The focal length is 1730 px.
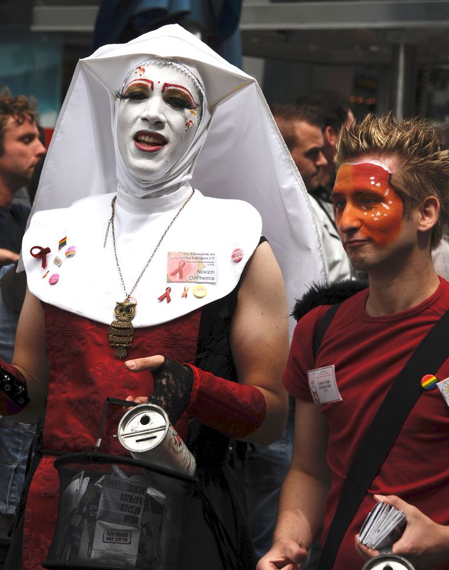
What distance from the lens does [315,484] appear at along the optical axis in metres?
4.46

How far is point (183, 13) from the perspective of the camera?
7874 mm

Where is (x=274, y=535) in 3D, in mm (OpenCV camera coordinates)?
(124, 618, 4270)

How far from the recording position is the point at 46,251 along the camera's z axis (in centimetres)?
525

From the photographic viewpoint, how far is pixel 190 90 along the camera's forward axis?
5217mm

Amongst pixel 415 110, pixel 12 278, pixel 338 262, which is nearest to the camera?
pixel 12 278

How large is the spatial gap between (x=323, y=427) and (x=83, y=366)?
0.74m

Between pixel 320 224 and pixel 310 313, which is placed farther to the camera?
pixel 320 224

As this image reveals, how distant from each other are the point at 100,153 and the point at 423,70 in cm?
758

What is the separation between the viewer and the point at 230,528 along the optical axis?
4718mm

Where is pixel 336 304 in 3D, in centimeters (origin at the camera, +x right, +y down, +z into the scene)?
(30, 5, 461)

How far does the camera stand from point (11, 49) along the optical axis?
1322 centimetres

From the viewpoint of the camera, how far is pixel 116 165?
562 cm

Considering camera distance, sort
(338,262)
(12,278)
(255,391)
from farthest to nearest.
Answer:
(338,262), (12,278), (255,391)

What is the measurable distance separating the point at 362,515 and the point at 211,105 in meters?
1.89

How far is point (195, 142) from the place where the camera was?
5.33 m

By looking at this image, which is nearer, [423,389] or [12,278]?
[423,389]

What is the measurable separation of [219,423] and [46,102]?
8.86 m

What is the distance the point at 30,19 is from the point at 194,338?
885 centimetres

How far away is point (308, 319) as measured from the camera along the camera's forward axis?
4.55 m

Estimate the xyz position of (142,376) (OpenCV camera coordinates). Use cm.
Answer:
(-22, 25, 474)

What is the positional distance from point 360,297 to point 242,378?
1.85ft

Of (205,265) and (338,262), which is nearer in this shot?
(205,265)
